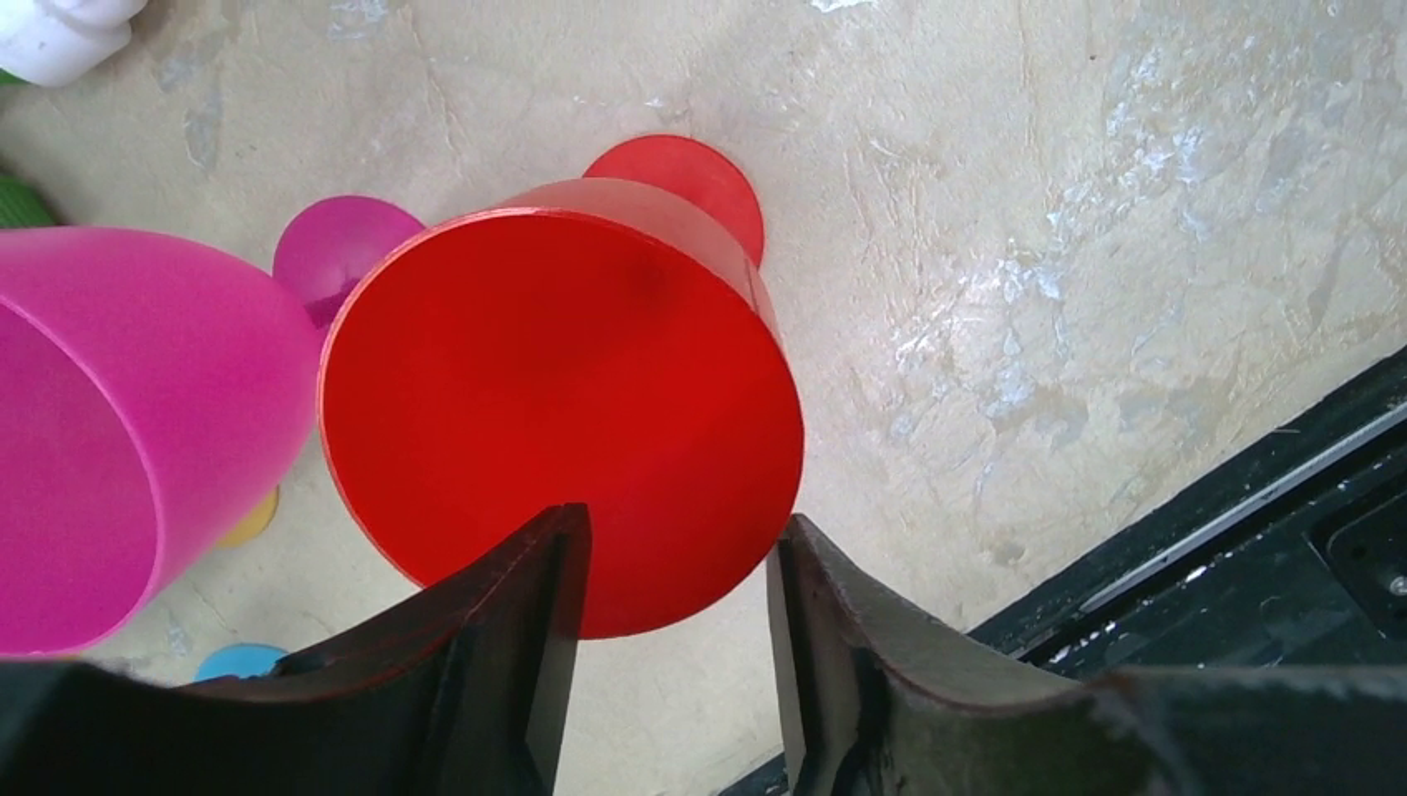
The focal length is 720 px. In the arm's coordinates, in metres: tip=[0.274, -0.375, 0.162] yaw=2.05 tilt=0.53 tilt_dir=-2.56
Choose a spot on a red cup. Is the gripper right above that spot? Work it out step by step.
Red cup: at (555, 364)
Spot straight below the gripper: (681, 495)
Error right in the picture ≈ -0.031 m
Error up in the picture ≈ 0.025 m
Picture right, in the arm's axes = (cos(yaw), sin(yaw)) = (cos(2.05), sin(2.05)) = (-0.461, 0.887)
Picture up, in the arm's axes = (-sin(yaw), cos(yaw)) = (-0.887, -0.461)
Move = error right × picture right + error up × picture up = -0.031 × (-0.461, 0.887) + 0.025 × (-0.887, -0.461) = (-0.008, -0.039) m
Target = tip + move = (0.274, -0.375) + (-0.008, -0.039) = (0.266, -0.414) m
Distance to move = √((-0.008)² + (-0.039)²) = 0.040 m
Lined up (within 0.02 m)? 0.040 ≥ 0.02, so no
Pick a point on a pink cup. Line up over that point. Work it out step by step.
Pink cup: at (158, 344)
Spot straight below the gripper: (681, 495)
Error right in the picture ≈ -0.101 m
Error up in the picture ≈ 0.036 m
Picture right, in the arm's axes = (cos(yaw), sin(yaw)) = (cos(2.05), sin(2.05)) = (-0.461, 0.887)
Picture up, in the arm's axes = (-sin(yaw), cos(yaw)) = (-0.887, -0.461)
Move = error right × picture right + error up × picture up = -0.101 × (-0.461, 0.887) + 0.036 × (-0.887, -0.461) = (0.015, -0.106) m
Target = tip + move = (0.274, -0.375) + (0.015, -0.106) = (0.289, -0.481) m
Distance to move = √(0.015² + (-0.106)²) = 0.107 m
Lined up already (within 0.02 m)? 0.107 ≥ 0.02, so no
